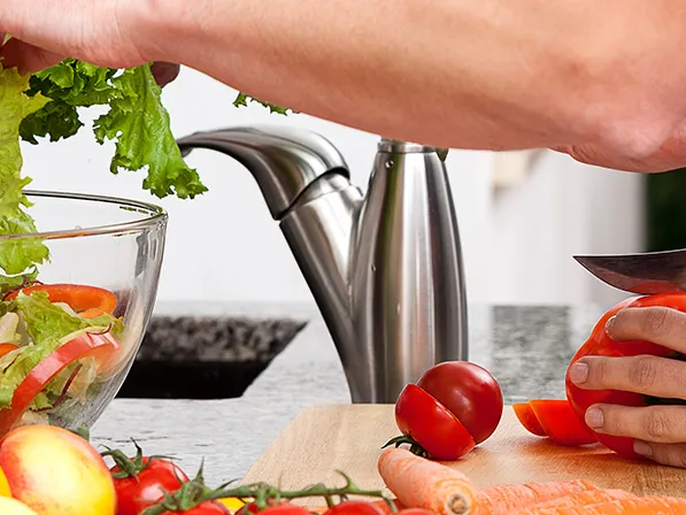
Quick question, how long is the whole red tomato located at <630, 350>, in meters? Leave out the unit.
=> 0.084
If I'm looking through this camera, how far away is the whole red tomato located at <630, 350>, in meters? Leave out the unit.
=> 1.284
